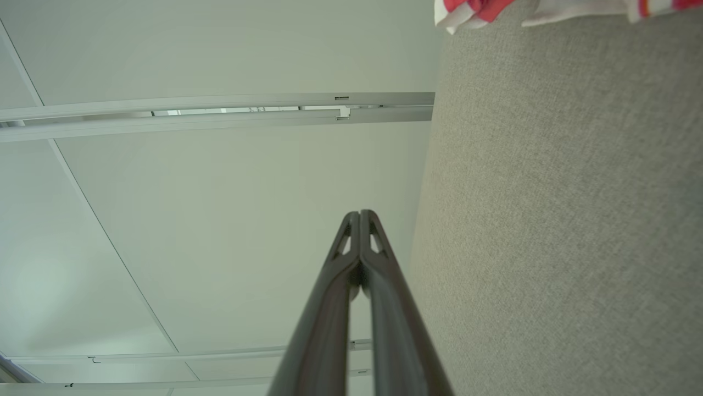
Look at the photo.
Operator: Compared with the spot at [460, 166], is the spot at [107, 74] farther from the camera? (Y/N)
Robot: Y
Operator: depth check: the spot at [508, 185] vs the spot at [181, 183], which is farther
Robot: the spot at [181, 183]
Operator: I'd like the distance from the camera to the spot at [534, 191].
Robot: ~0.171 m
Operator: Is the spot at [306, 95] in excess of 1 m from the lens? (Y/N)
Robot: N
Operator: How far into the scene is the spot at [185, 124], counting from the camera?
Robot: ~0.670 m
